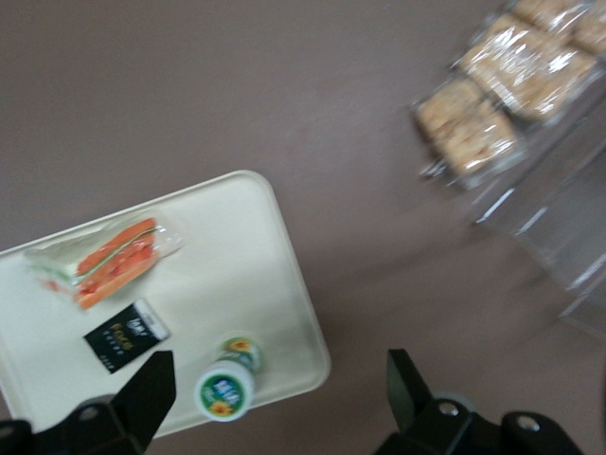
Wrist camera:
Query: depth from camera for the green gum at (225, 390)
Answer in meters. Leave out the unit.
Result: 0.350
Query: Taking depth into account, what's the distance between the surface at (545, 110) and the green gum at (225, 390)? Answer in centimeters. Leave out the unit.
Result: 41.3
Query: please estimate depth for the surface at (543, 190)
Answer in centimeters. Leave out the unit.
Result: 40.8
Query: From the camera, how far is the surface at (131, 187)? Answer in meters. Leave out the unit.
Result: 0.418
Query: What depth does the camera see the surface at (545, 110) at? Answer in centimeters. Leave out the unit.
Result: 35.3
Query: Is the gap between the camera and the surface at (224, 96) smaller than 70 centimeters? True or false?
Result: True.
